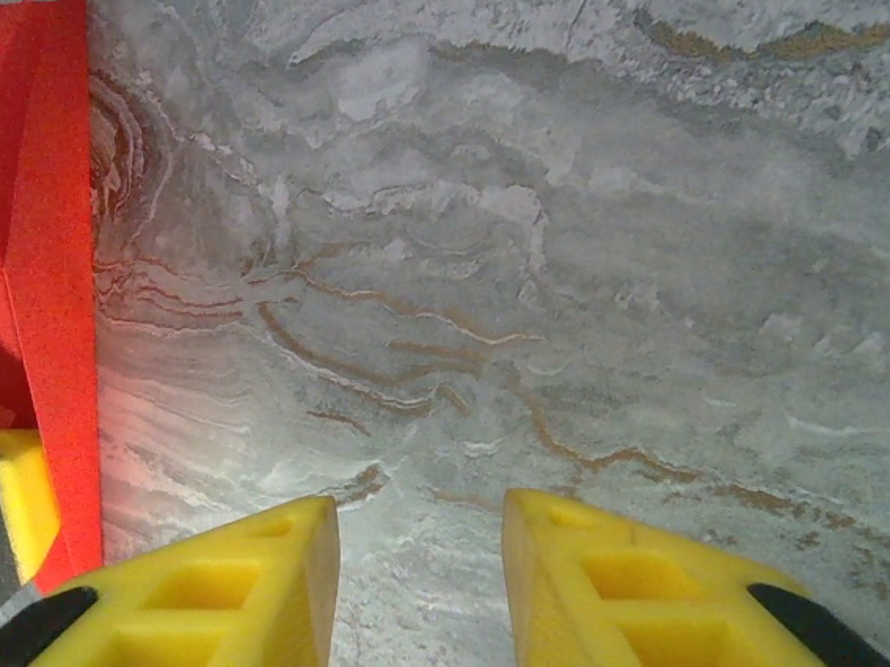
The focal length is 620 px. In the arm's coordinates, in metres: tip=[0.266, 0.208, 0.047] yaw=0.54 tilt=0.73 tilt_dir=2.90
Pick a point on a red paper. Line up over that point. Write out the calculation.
Red paper: pixel (21, 196)
Going straight down, the gripper lands at: (508, 476)
Offset right in the image ≈ -0.134 m
Offset up in the image ≈ 0.068 m
Image right, in the arm's axes = (cos(yaw), sin(yaw)) = (cos(0.54), sin(0.54)) = (0.858, 0.514)
Image up, in the arm's axes = (-sin(yaw), cos(yaw)) = (-0.514, 0.858)
Move = offset right × image right + offset up × image up = -0.134 × (0.858, 0.514) + 0.068 × (-0.514, 0.858) = (-0.150, -0.011) m
Target = tip + move = (0.266, 0.208) + (-0.150, -0.011) = (0.116, 0.197) m
Length of the move = √((-0.150)² + (-0.011)²) = 0.150 m
Already lined up (within 0.02 m)? 0.150 ≥ 0.02, so no
